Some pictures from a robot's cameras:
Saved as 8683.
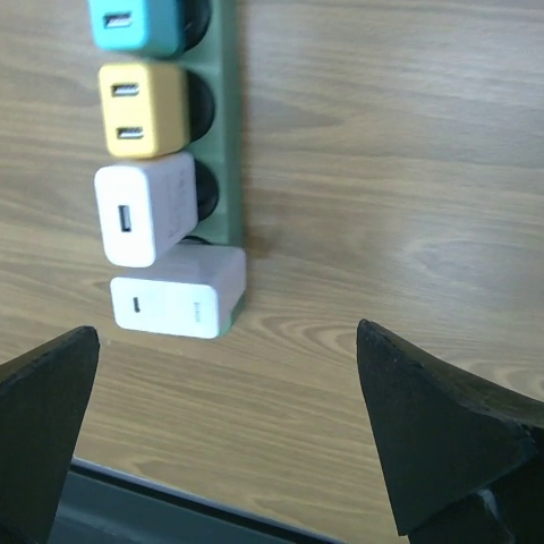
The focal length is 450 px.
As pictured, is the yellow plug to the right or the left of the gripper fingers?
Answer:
left
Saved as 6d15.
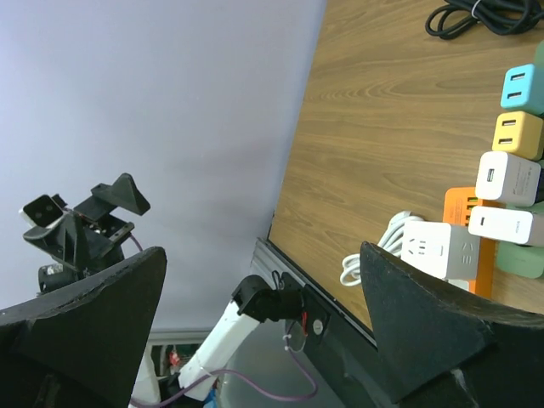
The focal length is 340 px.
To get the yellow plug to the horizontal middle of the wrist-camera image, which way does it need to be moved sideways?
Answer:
left
